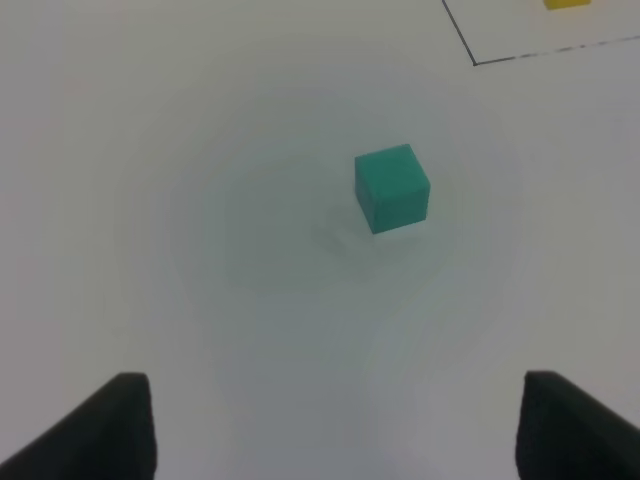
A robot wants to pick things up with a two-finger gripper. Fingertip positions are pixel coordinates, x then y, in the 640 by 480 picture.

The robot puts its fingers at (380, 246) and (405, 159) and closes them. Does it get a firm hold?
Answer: Yes

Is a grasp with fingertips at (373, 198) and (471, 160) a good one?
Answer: No

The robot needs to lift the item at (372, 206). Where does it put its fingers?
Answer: [[338, 228], [440, 178]]

